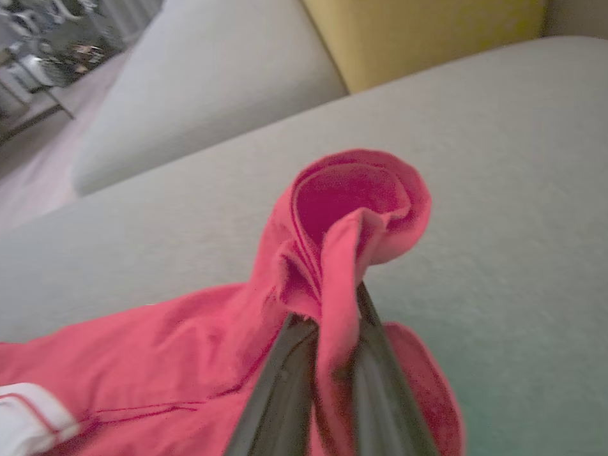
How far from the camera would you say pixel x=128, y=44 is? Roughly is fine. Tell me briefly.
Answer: Maybe 301 cm.
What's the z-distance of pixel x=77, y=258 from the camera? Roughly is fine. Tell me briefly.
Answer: It's roughly 35 cm from the lens.
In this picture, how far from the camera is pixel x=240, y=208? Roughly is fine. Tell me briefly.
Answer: 30 cm from the camera.
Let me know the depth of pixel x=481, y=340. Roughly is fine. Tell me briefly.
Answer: 17 cm.
